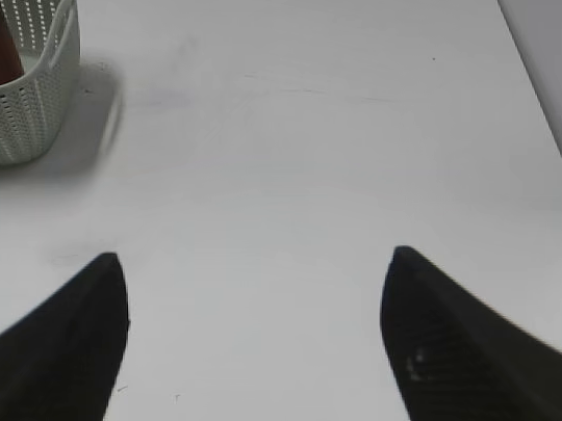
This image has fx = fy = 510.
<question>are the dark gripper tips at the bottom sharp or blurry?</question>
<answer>Blurry</answer>
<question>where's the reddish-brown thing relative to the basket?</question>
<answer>The reddish-brown thing is in the basket.</answer>
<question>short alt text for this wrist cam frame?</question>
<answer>Mostly empty white tabletop</answer>
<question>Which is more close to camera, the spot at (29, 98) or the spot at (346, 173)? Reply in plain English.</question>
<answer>The spot at (29, 98), by the look of it.</answer>
